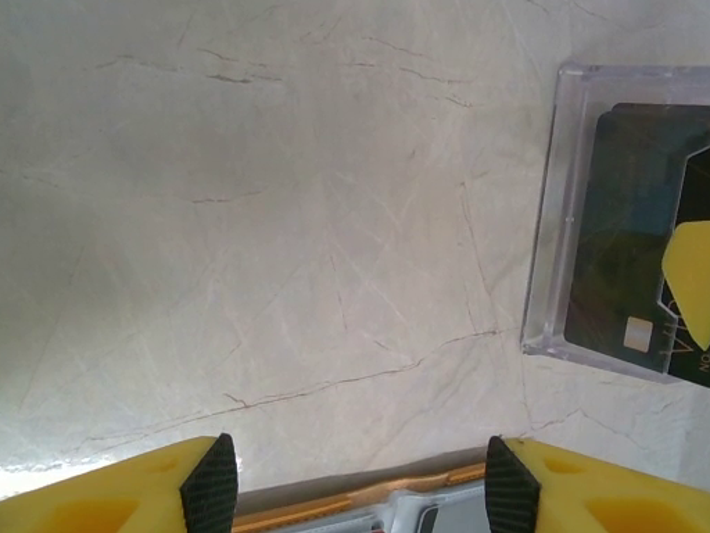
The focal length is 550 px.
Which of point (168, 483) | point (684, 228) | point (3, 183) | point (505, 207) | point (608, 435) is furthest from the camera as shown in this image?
point (608, 435)

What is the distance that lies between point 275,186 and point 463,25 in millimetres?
76

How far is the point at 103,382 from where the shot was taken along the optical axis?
4.65 inches

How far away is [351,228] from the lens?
0.149 m

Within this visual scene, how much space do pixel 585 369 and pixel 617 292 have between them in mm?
69

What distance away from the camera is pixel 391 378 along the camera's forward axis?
0.170 m

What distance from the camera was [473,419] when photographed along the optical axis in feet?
0.656

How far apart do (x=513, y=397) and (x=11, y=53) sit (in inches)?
7.54

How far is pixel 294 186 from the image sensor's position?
0.444 ft

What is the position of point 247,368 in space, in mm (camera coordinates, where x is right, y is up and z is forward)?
(-27, -26, 139)

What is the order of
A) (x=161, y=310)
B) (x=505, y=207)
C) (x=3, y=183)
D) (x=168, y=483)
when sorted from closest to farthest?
(x=168, y=483) < (x=3, y=183) < (x=161, y=310) < (x=505, y=207)

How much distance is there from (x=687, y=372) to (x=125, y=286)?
16.5 centimetres

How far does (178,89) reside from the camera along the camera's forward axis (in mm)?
114

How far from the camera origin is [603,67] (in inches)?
7.78

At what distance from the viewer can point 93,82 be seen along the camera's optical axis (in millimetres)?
105

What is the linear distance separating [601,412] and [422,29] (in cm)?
20.1

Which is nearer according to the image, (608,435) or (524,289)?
(524,289)

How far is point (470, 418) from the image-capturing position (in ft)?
0.653

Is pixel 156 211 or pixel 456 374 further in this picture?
pixel 456 374

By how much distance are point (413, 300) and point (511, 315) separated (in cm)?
5.1

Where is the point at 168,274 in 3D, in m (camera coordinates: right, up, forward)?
(-0.042, -0.002, 0.121)

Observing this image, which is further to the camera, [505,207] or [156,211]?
[505,207]

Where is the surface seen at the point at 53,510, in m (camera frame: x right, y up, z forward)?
(-0.037, -0.029, 0.066)
